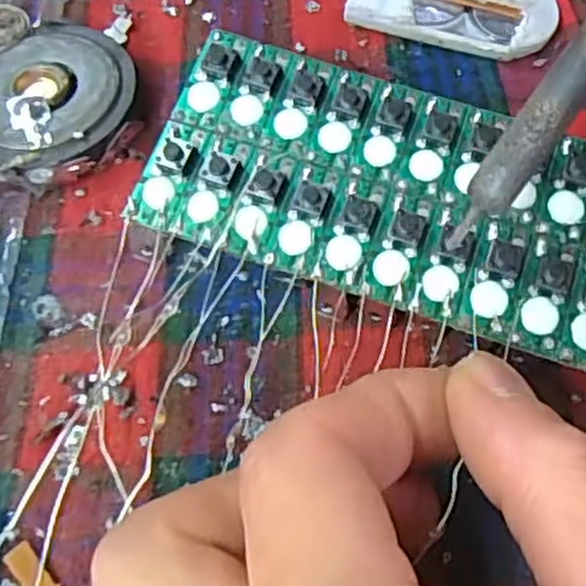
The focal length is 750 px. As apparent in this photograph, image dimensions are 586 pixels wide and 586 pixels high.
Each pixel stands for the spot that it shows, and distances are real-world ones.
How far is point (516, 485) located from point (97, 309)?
0.296 feet

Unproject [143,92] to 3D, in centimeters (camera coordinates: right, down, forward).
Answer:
(-3.4, -4.7, 17.3)

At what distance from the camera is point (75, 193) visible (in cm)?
16.6

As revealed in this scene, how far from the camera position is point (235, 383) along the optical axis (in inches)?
5.88

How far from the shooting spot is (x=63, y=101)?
0.163m

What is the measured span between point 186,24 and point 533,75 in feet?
0.287

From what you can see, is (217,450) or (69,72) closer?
(217,450)

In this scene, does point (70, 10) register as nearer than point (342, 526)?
No

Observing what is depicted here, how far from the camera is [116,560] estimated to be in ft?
0.352

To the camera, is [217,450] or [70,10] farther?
[70,10]

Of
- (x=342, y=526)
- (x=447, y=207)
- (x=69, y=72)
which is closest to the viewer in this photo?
(x=342, y=526)

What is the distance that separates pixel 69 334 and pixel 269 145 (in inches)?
2.09

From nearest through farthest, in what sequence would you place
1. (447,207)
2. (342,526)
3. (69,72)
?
(342,526), (447,207), (69,72)

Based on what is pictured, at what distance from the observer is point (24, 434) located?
0.489ft

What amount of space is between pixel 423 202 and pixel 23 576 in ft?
0.303

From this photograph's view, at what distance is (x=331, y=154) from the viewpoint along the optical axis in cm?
14.6

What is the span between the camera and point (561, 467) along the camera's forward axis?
10.1 centimetres

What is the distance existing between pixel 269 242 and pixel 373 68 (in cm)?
5.9

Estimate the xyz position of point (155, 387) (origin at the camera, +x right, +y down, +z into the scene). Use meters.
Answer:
(-0.025, 0.016, 0.150)

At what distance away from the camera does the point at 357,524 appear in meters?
0.091

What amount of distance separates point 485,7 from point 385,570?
13.6 centimetres

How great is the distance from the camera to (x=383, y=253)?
14.1 centimetres

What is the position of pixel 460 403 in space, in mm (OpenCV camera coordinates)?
(26, 16, 115)
